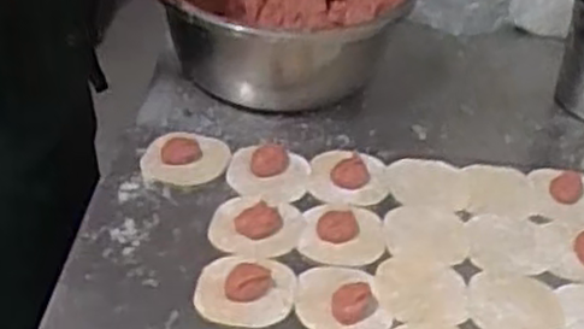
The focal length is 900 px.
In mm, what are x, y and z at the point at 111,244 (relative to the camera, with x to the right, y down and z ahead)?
(-155, 68, 783)

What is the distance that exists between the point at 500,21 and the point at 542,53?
0.269ft

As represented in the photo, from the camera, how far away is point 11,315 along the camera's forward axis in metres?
1.028

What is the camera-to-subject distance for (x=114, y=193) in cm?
84.1

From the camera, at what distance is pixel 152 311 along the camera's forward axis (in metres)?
0.725

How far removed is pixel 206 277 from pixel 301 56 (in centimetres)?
24.9

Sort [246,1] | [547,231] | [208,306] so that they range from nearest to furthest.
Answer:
[208,306]
[547,231]
[246,1]

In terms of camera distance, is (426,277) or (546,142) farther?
(546,142)

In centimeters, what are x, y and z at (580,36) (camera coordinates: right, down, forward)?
(30.4, -13.4, 94.1)

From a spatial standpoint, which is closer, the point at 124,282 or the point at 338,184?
the point at 124,282

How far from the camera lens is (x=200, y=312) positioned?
73.3 cm

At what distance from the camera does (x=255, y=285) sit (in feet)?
2.466

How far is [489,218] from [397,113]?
196mm

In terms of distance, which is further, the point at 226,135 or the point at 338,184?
the point at 226,135

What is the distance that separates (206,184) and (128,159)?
91 millimetres

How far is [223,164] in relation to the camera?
0.870m

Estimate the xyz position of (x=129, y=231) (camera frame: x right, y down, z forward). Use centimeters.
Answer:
(-14.2, 5.9, 79.7)

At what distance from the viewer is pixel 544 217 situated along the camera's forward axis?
2.783 ft

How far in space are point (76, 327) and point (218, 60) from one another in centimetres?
33.1

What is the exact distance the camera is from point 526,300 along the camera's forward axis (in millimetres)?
766

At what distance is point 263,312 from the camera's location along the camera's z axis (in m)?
0.733

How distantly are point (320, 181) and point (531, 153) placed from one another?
25.5 centimetres

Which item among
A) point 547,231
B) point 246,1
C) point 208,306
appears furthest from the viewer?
point 246,1
